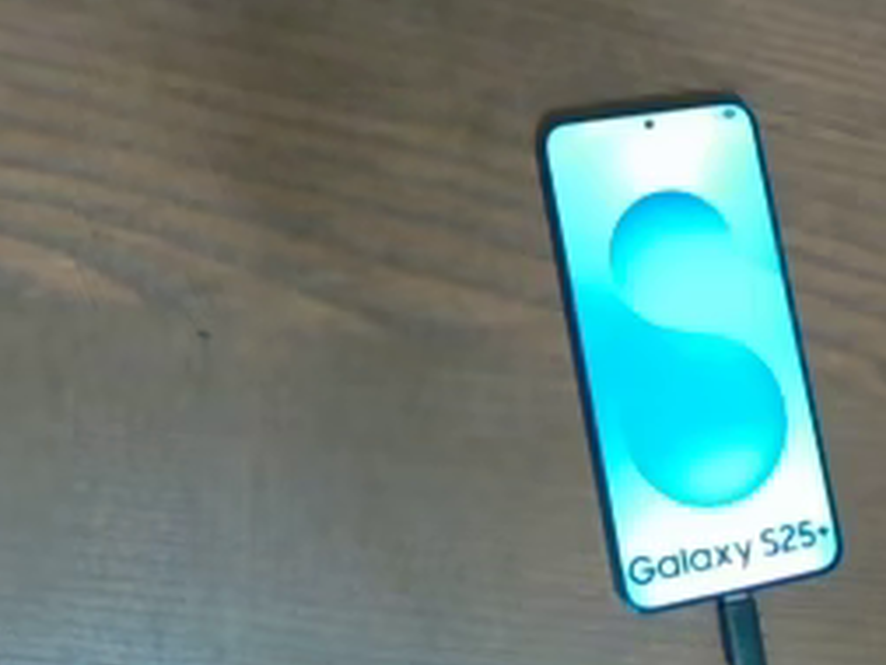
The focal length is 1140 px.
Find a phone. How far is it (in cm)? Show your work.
Location: (719, 519)
Endpoints: (637, 107), (733, 588)
Span in the image = √((733 − 637)² + (588 − 107)²) = 490 px
Real span ≈ 15.6 cm
Depth = focal length × real span / span in the image = 1140 × 15.6 / 490 = 36.3 cm
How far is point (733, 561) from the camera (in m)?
0.356
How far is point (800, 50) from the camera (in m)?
0.400
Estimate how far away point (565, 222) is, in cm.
36.3
